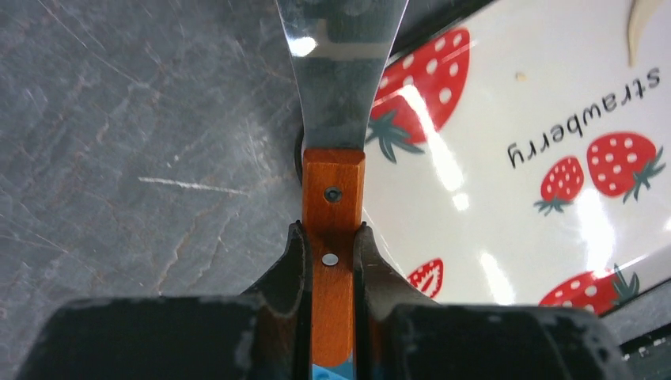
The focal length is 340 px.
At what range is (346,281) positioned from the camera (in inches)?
3.47

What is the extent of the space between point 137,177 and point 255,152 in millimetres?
76

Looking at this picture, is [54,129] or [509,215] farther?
[509,215]

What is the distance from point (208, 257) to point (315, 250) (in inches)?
5.37

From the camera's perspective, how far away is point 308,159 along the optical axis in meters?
0.13

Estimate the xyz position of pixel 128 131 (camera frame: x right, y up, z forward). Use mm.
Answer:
(-127, 36, 203)

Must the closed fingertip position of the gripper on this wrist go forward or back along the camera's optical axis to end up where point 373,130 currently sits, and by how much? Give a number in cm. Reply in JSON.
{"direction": "forward", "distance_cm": 6.5}

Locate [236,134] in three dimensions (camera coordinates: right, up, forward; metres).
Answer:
(-0.064, 0.035, 0.210)

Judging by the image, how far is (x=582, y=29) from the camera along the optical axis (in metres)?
0.20

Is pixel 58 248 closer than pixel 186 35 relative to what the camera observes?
No

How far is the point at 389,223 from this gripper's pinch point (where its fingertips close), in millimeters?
97

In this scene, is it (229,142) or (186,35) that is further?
(229,142)

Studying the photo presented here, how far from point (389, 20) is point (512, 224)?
19.9cm

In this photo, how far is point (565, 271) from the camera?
273 mm

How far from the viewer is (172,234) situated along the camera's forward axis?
22.9 cm

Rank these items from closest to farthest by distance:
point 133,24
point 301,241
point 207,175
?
point 301,241 → point 133,24 → point 207,175

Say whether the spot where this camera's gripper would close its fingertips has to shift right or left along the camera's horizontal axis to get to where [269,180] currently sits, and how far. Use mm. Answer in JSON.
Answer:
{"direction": "left", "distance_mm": 45}

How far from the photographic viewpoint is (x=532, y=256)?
0.26 m

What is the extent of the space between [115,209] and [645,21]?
349 millimetres

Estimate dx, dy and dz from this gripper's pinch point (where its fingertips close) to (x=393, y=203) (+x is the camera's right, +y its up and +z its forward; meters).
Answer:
(0.038, 0.011, 0.085)

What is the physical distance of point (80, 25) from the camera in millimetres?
181

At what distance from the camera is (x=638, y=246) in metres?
0.27

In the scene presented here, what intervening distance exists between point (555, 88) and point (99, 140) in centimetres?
28.3

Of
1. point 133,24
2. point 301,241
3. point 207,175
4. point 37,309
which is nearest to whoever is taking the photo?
point 301,241

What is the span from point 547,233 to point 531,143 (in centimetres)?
7.5

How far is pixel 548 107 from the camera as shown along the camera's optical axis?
0.22 meters

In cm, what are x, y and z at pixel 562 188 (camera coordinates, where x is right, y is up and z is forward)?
(15.9, 0.2, 24.5)
